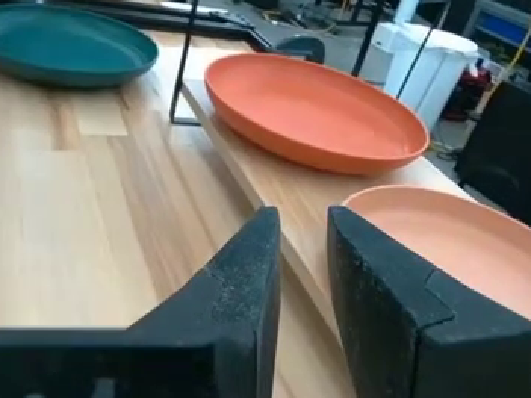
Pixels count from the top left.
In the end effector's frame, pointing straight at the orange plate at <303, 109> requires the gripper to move down.
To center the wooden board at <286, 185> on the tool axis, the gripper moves 0.7 cm right and 9.4 cm down.
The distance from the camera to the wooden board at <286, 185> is 34.4 cm.
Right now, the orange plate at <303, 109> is 36.7 cm from the gripper tips.
